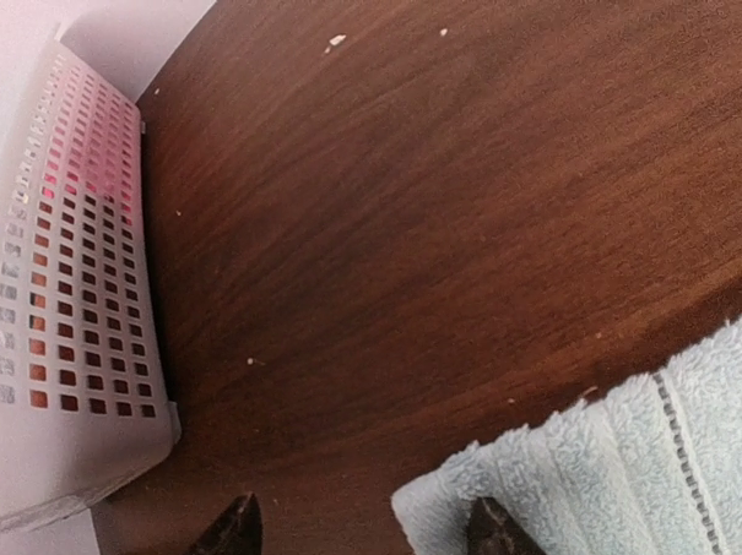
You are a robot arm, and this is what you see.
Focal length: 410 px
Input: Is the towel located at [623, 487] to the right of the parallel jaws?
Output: yes
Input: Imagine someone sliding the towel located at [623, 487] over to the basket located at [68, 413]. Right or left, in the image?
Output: left
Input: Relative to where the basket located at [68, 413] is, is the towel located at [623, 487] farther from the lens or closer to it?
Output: closer
